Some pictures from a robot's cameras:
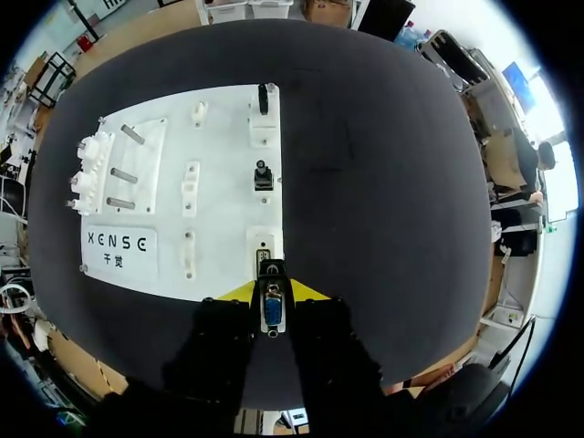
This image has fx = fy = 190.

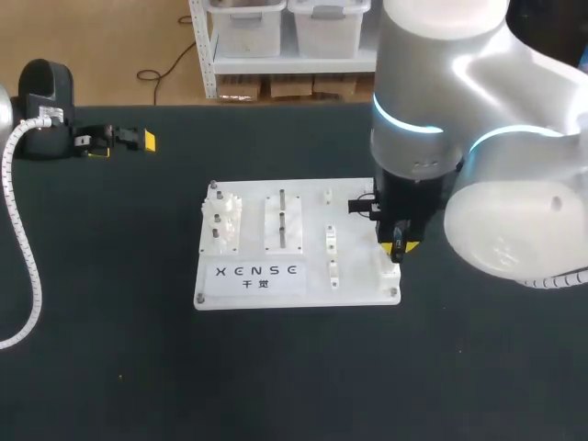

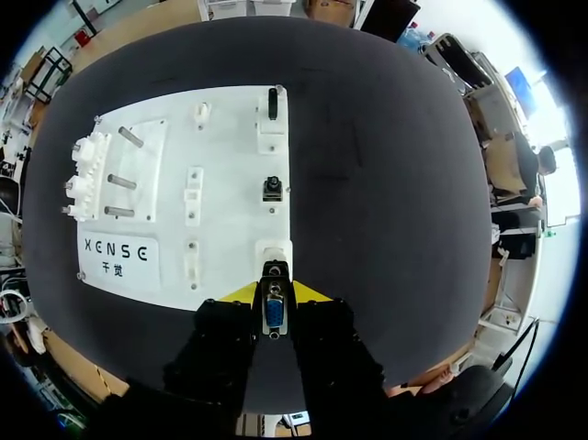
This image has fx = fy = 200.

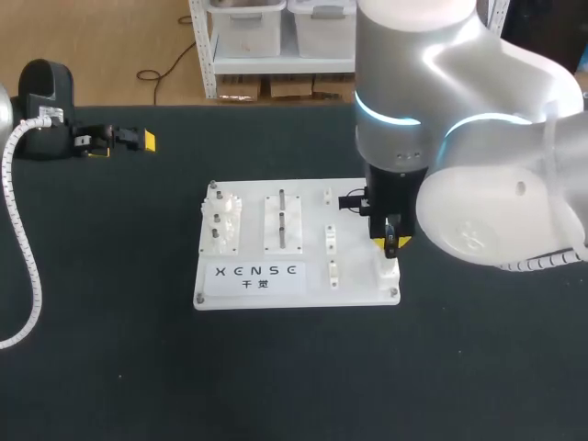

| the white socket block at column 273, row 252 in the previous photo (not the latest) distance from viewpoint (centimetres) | 14.8 |
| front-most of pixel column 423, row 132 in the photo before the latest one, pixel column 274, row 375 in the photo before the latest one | pixel column 274, row 375 in the photo before the latest one |
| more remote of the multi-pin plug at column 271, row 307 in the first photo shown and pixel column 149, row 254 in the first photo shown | pixel column 149, row 254 in the first photo shown |
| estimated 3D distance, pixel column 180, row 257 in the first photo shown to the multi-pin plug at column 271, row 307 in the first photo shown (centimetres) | 12.9 |
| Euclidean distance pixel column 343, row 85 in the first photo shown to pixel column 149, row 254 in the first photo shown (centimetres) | 33.0 |
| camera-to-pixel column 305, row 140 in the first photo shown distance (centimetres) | 20.8 |
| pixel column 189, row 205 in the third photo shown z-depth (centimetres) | 17.4 |
